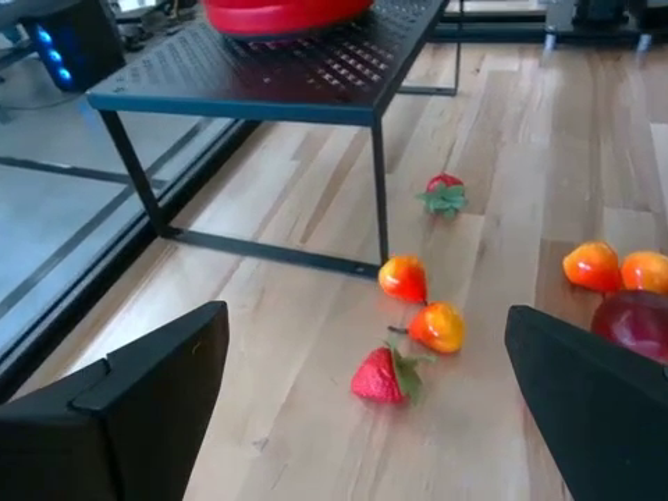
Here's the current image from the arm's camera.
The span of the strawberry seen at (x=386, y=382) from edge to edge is 3.6 cm.
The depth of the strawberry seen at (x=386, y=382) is 25.3 cm.
